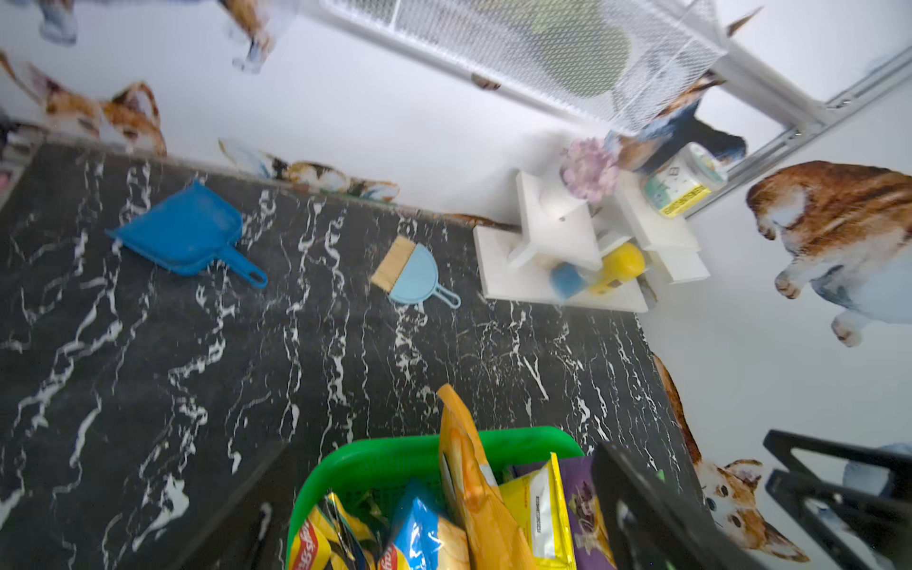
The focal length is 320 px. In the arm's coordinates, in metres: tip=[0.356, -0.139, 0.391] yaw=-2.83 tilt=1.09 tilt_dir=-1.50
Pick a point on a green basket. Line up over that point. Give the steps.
Green basket: at (378, 466)
Spot straight below the gripper: (327, 483)
Offset right in the image ≈ 0.054 m
Offset up in the image ≈ 0.016 m
Image right, in the arm's axes = (cos(yaw), sin(yaw)) = (cos(-2.83), sin(-2.83)) = (-0.952, -0.307)
Image up, in the arm's axes = (-sin(yaw), cos(yaw)) = (0.307, -0.952)
Move = offset right × image right + offset up × image up = 0.054 × (-0.952, -0.307) + 0.016 × (0.307, -0.952) = (-0.046, -0.032) m
Goal = tip + move = (0.356, -0.139) + (-0.046, -0.032) = (0.310, -0.171) m
Length of the move = √((-0.046)² + (-0.032)²) = 0.056 m
Lined up before the move (within 0.02 m)? 0.056 ≥ 0.02, so no
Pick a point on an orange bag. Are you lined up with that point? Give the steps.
Orange bag: at (498, 547)
Spot straight below the gripper: (327, 483)
Offset right in the image ≈ 0.110 m
Offset up in the image ≈ -0.040 m
Image right, in the arm's axes = (cos(yaw), sin(yaw)) = (cos(-2.83), sin(-2.83)) = (-0.952, -0.307)
Image up, in the arm's axes = (-sin(yaw), cos(yaw)) = (0.307, -0.952)
Move = offset right × image right + offset up × image up = 0.110 × (-0.952, -0.307) + (-0.040) × (0.307, -0.952) = (-0.117, 0.004) m
Goal = tip + move = (0.356, -0.139) + (-0.117, 0.004) = (0.239, -0.135) m
Length of the move = √((-0.117)² + 0.004²) = 0.117 m
Lined up (within 0.02 m)? 0.117 ≥ 0.02, so no
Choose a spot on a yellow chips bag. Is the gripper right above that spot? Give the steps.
Yellow chips bag: at (533, 493)
Spot straight below the gripper: (327, 483)
Offset right in the image ≈ 0.166 m
Offset up in the image ≈ -0.008 m
Image right, in the arm's axes = (cos(yaw), sin(yaw)) = (cos(-2.83), sin(-2.83)) = (-0.952, -0.307)
Image up, in the arm's axes = (-sin(yaw), cos(yaw)) = (0.307, -0.952)
Move = offset right × image right + offset up × image up = 0.166 × (-0.952, -0.307) + (-0.008) × (0.307, -0.952) = (-0.160, -0.043) m
Goal = tip + move = (0.356, -0.139) + (-0.160, -0.043) = (0.196, -0.182) m
Length of the move = √((-0.160)² + (-0.043)²) = 0.166 m
Lined up (within 0.02 m)? 0.166 ≥ 0.02, so no
